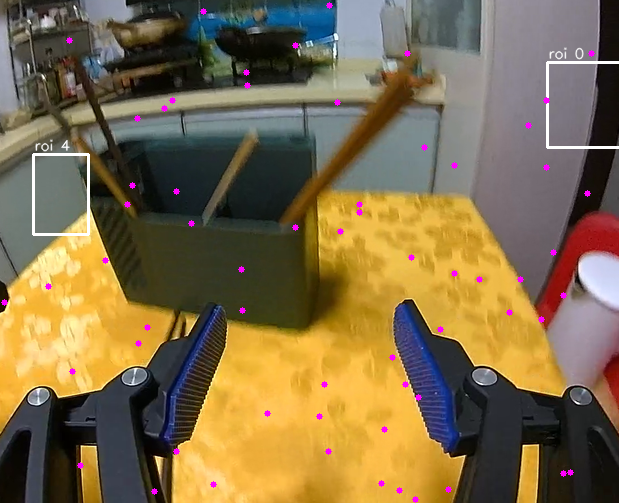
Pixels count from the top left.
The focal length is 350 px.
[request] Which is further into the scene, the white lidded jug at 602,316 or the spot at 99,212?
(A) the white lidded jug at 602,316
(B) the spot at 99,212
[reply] (A)
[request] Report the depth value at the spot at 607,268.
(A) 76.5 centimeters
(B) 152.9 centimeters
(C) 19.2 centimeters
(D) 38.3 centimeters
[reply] (D)
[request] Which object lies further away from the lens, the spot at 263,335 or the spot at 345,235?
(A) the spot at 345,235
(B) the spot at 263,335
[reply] (A)
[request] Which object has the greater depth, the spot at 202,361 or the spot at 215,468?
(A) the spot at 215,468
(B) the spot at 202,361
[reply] (A)
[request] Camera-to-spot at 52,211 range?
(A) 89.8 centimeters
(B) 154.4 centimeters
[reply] (A)
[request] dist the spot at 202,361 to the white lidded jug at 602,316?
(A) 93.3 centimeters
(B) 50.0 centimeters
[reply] (B)
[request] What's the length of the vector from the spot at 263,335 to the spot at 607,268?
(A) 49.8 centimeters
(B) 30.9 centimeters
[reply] (A)
